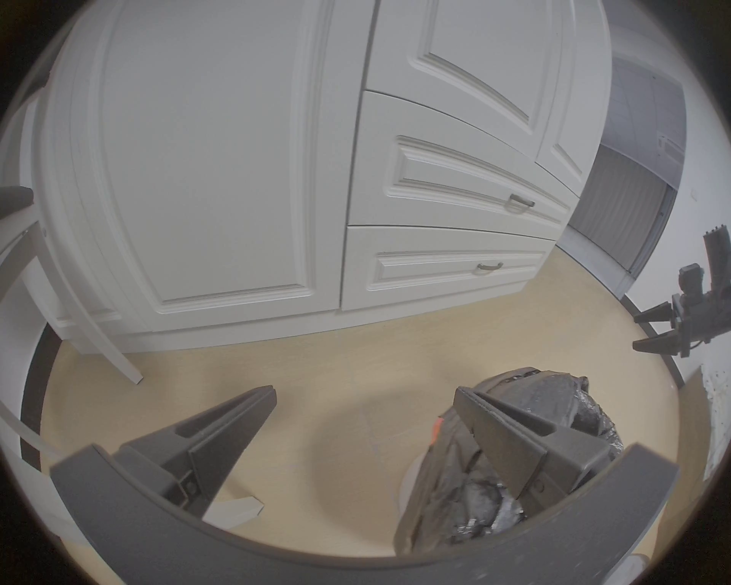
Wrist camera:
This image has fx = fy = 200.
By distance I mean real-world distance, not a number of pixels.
Q1. Give me the direct distance from the spot at pixel (237, 374) to the spot at pixel (216, 241).
A1. approx. 26.7 centimetres

Q2. which one is more distant the spot at pixel (237, 374) or the spot at pixel (253, 157)
A2. the spot at pixel (237, 374)

Q3. In this picture, how far from the camera is the spot at pixel (367, 465)?
A3. approx. 26.0 centimetres

Q4. Depth check: which is nearer the camera, the spot at pixel (418, 409) or the spot at pixel (216, 241)?
A4. the spot at pixel (216, 241)

Q5. How far into the scene is the spot at pixel (229, 258), counting from the camera?
A5. approx. 25.2 centimetres

Q6. Determine whether the spot at pixel (473, 378) is located at a distance greater than 20 centimetres from the camera.
A6. yep

Q7. In the actual world, the spot at pixel (418, 409) is how far from the spot at pixel (367, 465)?
A7. approx. 14.4 centimetres

